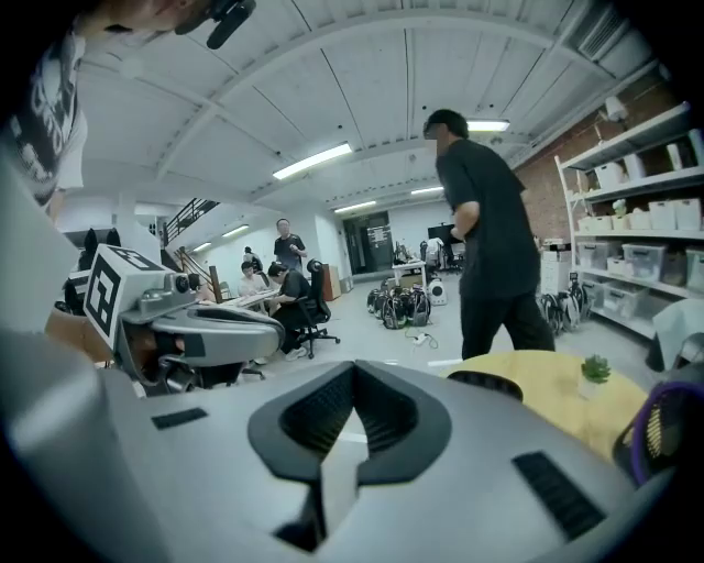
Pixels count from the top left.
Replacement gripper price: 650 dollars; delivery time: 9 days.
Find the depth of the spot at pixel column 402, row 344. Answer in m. Approximately 1.76 m
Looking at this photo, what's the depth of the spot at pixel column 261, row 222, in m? Approximately 4.34 m
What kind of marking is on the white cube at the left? black-and-white square fiducial markers
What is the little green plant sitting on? a yellow round table
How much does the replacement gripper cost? 650 dollars
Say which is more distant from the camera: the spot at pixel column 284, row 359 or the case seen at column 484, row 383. The spot at pixel column 284, row 359
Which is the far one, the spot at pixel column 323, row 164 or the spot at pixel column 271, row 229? The spot at pixel column 271, row 229
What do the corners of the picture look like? dark, with a round fisheye vignette
